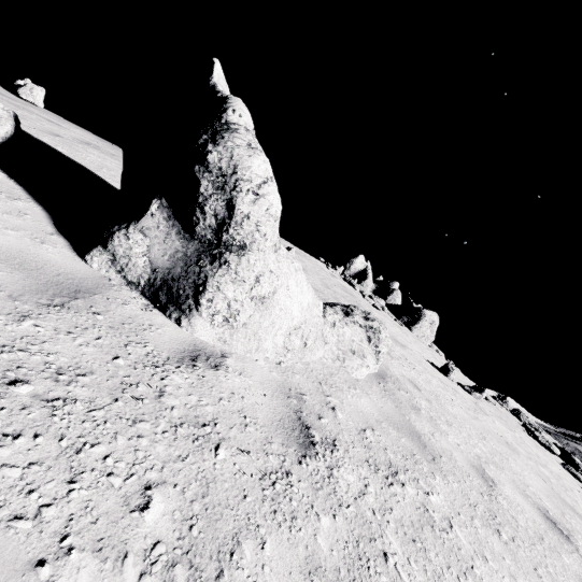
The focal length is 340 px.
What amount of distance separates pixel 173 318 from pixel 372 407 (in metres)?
2.71

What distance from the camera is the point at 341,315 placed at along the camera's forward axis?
564cm

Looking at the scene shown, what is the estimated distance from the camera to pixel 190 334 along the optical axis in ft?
10.7

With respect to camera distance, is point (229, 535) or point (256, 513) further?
point (256, 513)

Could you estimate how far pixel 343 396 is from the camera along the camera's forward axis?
4100 mm

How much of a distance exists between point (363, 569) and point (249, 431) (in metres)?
1.04

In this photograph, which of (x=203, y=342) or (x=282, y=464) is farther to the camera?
(x=203, y=342)

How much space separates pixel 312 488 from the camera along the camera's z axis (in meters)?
2.25

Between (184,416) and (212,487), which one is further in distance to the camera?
(184,416)

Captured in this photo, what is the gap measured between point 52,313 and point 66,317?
9cm

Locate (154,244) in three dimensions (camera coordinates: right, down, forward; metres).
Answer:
(-1.35, -0.45, 3.42)

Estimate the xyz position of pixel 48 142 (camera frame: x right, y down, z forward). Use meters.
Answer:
(-4.62, -2.82, 6.65)

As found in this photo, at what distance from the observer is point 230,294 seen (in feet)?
10.9

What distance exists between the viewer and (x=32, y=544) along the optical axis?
1165 millimetres

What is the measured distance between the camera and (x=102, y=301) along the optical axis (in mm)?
2882

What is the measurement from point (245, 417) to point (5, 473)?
1.48 meters

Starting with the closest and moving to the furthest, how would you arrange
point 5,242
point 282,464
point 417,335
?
point 282,464
point 5,242
point 417,335

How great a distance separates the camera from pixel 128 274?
3.37 metres

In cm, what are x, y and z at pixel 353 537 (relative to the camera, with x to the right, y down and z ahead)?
(38, 150, 205)

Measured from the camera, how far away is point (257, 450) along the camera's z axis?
90.5 inches

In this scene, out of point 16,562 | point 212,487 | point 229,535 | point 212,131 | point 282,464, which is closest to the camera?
point 16,562

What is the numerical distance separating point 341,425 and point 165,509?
6.97ft

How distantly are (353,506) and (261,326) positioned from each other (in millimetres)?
1874
